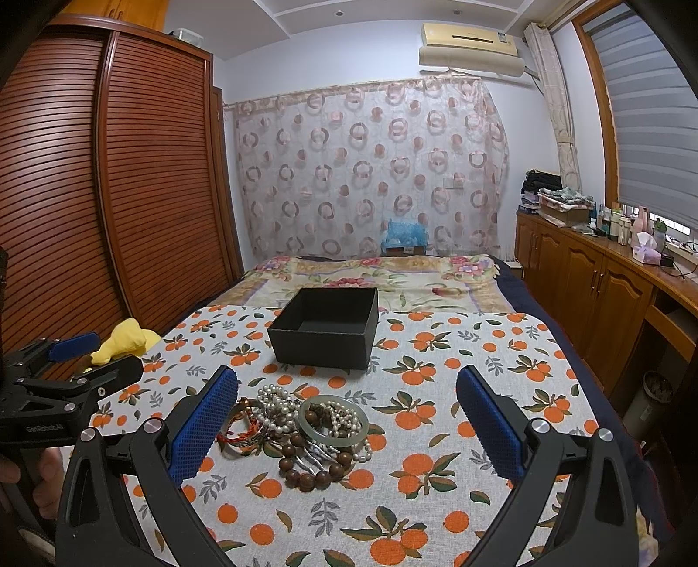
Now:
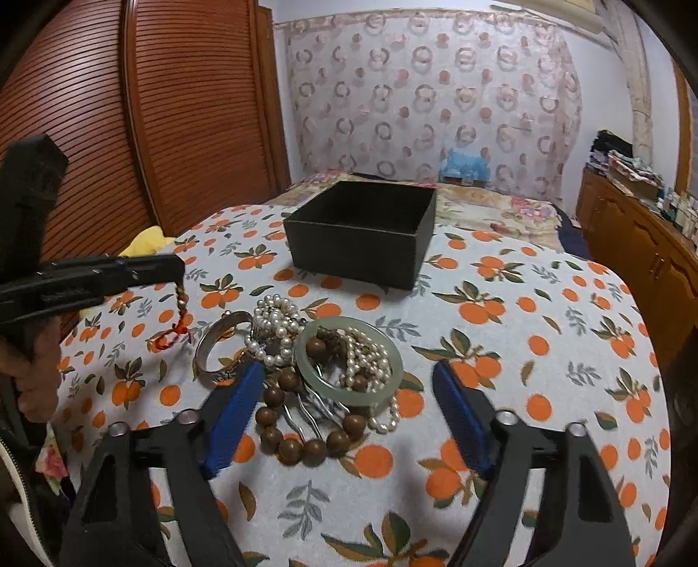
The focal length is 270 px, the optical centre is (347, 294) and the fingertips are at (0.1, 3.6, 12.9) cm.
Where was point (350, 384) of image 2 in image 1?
[336, 435]
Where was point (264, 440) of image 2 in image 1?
[288, 478]
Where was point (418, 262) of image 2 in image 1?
[368, 348]
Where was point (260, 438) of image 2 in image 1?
[285, 478]
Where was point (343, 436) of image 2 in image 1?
[339, 466]
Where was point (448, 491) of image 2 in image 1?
[413, 488]
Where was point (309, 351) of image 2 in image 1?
[307, 419]
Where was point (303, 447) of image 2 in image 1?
[315, 477]
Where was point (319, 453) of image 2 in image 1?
[326, 479]
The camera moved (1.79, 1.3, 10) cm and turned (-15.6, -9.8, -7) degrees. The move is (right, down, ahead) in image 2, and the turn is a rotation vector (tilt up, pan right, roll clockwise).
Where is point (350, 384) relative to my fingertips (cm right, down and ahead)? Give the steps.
Same point in image 1: (336, 435)
Lens distortion: too large to triangulate
Estimated depth ≈ 15.6 cm
Right of the camera ≈ 0.2 cm
Down from the camera ≈ 5.4 cm
Offset = (right, down, depth) − fingertips = (0.2, 5.4, 15.6) − (0.1, 3.6, 12.9) = (0.1, 1.8, 2.7) cm
Between the fingers? no
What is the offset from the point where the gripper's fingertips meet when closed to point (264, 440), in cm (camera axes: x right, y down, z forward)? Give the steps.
Same point in image 1: (288, 478)
Lens distortion: too large to triangulate
Estimated depth ≈ 13.5 cm
Right of the camera ≈ -4.9 cm
Down from the camera ≈ 8.5 cm
Offset = (right, down, depth) − fingertips = (-4.9, 8.5, 13.5) − (0.1, 3.6, 12.9) = (-5.0, 4.9, 0.6) cm
Between the fingers? no
